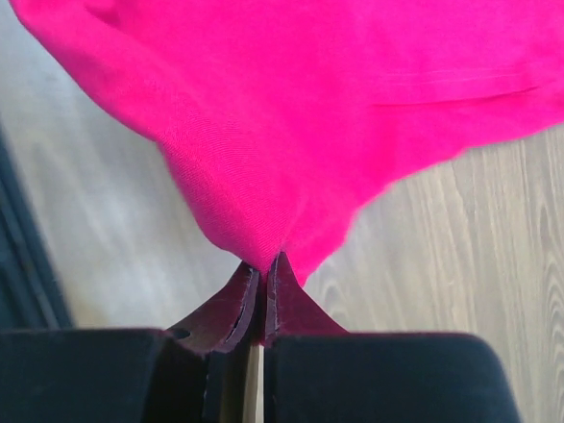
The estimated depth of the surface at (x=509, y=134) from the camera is 31.1 centimeters.
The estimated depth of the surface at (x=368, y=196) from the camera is 29.9 centimeters.
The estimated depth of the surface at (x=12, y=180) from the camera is 24.7 centimeters.
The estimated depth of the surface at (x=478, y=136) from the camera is 30.5 centimeters.
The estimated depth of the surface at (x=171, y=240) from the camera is 27.6 centimeters.
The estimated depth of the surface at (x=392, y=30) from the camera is 27.4 centimeters.
